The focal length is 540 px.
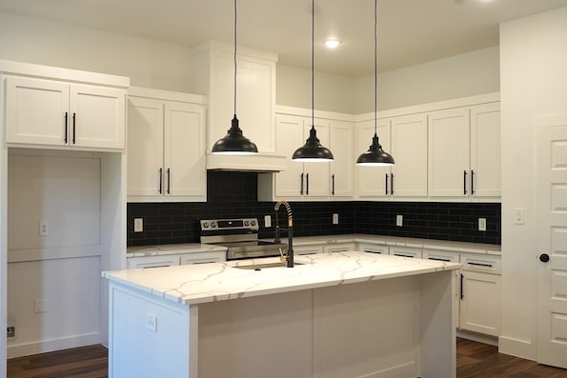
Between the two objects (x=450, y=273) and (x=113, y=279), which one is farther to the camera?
(x=450, y=273)

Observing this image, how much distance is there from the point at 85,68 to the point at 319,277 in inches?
121

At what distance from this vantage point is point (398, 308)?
3.98 meters

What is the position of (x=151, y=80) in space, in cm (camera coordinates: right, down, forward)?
(-129, -107, 530)

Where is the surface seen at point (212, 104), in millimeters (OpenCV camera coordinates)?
(-688, -827, 5269)

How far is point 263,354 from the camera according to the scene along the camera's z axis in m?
3.24

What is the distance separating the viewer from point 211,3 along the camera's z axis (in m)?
4.28

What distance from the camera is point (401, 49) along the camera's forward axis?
562 cm

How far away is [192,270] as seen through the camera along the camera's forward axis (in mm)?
3495

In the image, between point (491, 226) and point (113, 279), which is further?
point (491, 226)

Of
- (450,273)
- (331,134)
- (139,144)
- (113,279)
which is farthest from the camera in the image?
(331,134)

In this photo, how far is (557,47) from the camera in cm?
440

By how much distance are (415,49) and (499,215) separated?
1.91 m

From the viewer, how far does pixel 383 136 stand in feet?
20.1

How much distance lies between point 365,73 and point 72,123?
378 cm

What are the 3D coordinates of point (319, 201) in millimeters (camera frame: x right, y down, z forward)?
(425, 145, 6332)

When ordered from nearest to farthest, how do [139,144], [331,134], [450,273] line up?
1. [450,273]
2. [139,144]
3. [331,134]

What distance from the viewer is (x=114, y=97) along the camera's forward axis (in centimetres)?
450

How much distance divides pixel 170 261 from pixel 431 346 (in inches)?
90.3

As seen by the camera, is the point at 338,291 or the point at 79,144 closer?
the point at 338,291

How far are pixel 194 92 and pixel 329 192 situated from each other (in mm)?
1925

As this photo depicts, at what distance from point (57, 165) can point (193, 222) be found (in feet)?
4.79

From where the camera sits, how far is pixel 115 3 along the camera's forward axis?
168 inches
